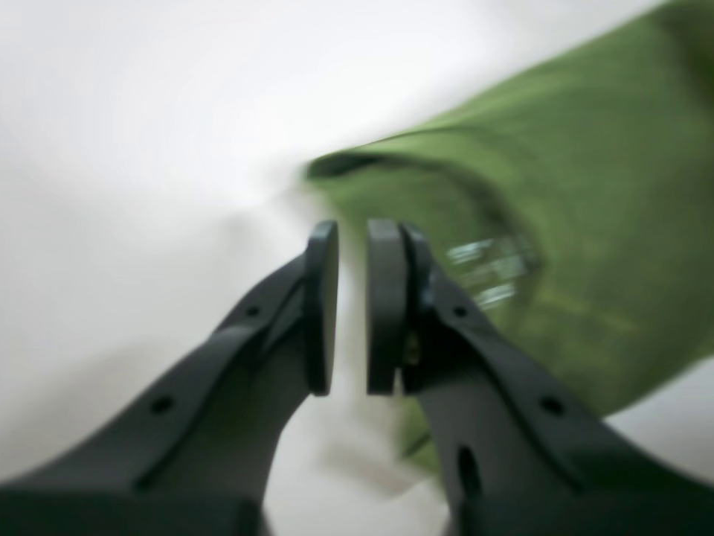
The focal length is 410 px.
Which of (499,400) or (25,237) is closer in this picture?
(499,400)

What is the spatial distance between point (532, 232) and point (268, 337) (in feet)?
0.57

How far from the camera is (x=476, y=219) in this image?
21.4cm

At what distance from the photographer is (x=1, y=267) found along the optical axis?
10.14 inches

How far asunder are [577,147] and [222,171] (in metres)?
0.20

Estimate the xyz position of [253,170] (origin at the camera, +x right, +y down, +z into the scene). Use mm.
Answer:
(-61, -58, 240)

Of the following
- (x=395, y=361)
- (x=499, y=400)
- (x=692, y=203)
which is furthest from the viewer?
(x=692, y=203)

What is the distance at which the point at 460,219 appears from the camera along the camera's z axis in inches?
8.50

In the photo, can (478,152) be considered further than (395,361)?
Yes

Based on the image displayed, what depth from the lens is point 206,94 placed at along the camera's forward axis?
24.8 centimetres

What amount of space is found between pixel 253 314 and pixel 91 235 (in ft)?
0.72

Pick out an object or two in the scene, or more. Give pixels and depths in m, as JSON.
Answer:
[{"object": "t-shirt", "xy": [660, 185], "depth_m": 0.210}]

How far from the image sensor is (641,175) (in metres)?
0.21

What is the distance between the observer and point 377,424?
0.21 meters

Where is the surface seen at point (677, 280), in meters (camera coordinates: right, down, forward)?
(0.164, 0.006, 0.202)

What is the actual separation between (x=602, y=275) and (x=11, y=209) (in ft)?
1.17

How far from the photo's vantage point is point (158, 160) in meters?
0.25

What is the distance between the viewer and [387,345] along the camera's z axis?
0.09 m
